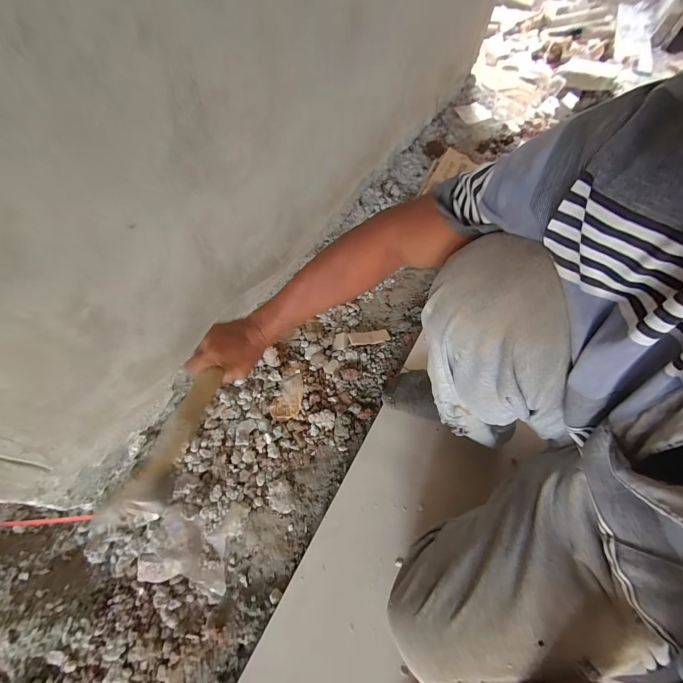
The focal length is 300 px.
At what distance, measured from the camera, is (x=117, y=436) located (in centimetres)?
47.2

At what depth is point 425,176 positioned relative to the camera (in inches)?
41.61

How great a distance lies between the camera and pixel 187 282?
0.454 meters

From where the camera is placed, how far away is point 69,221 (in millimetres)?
283

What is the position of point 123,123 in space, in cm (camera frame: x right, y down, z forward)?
(-20.5, -20.4, 28.4)

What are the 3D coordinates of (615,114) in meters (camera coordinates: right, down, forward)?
(0.168, -0.139, 0.186)

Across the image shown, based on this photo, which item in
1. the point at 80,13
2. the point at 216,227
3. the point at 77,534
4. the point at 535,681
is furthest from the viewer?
the point at 77,534

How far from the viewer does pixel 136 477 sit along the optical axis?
0.536 meters

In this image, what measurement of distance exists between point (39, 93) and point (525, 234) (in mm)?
378

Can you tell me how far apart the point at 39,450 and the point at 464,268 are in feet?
1.714

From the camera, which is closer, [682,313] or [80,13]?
[682,313]

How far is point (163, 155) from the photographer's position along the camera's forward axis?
1.079 feet

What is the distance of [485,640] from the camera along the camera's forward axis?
316 mm

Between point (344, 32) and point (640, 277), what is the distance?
90.9 centimetres

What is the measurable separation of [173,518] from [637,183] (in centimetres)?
66.5

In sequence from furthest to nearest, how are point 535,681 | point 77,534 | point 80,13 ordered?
1. point 77,534
2. point 535,681
3. point 80,13

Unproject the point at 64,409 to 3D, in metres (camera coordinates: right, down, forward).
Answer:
(-0.338, 0.083, 0.369)

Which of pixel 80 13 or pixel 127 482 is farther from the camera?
pixel 127 482

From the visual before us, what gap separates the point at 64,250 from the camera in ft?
0.944

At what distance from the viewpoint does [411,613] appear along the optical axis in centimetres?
34.8

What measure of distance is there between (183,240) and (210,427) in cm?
34.3

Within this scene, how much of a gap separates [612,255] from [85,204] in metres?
0.432
